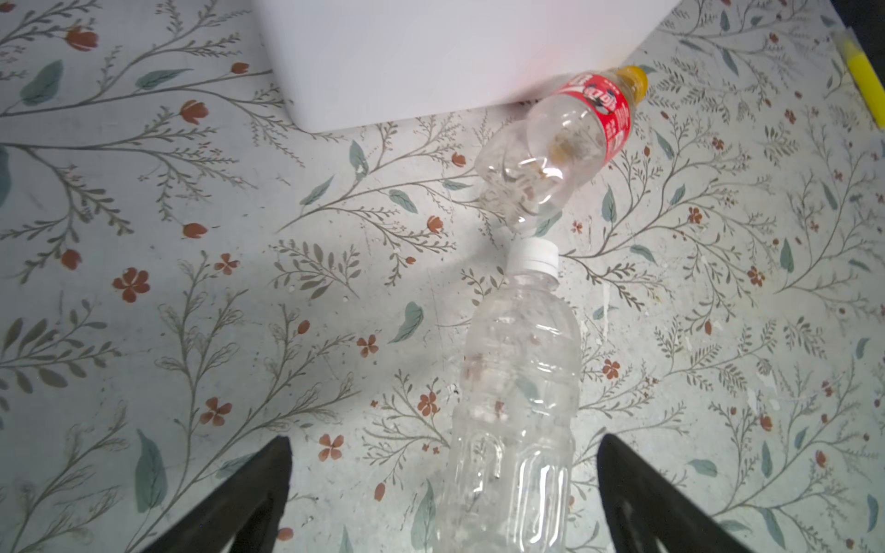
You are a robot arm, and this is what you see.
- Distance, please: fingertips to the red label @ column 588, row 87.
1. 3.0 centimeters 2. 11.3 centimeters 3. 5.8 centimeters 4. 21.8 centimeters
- 4. 21.8 centimeters
